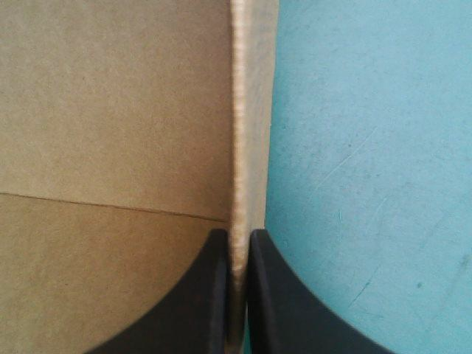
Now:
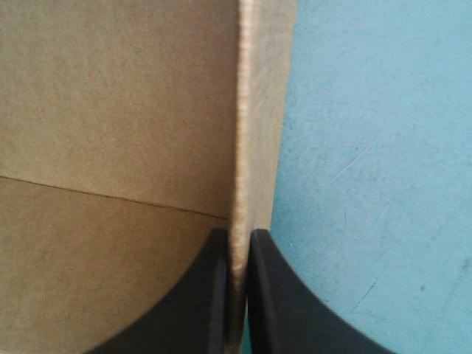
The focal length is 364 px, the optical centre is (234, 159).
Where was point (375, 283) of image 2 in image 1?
[370, 280]
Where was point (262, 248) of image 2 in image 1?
on the gripper
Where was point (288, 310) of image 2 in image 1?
on the gripper
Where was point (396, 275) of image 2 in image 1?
[392, 272]
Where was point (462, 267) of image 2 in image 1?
[460, 264]
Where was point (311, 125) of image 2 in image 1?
[304, 124]
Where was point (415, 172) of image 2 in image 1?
[410, 169]
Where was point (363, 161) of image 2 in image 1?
[356, 158]
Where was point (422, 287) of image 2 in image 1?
[419, 285]
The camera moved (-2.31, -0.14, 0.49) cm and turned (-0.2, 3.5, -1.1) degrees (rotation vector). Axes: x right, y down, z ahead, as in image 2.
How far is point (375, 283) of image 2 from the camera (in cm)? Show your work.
Match in image 1: (370, 280)
Lens distortion: small
With the camera's turn undone = (370, 280) rotated by (0.2, -3.5, 1.1) degrees = (343, 278)
Disparity in x = 343 − 375 = -32 px
Pixels from centre = 343 − 234 = 109 px
Depth = (focal length × move right − pixels from centre × move ahead) ÷ disparity = (364 × (-2.31) − 109 × 0.49) ÷ (-32) = (-840.84 − 53.41) ÷ (-32) = -894.25 ÷ (-32) = 27.9 cm
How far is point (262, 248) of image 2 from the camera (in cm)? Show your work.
Match in image 1: it moves with the camera, so can't triangulate
Estimated depth ≈ 10.3 cm
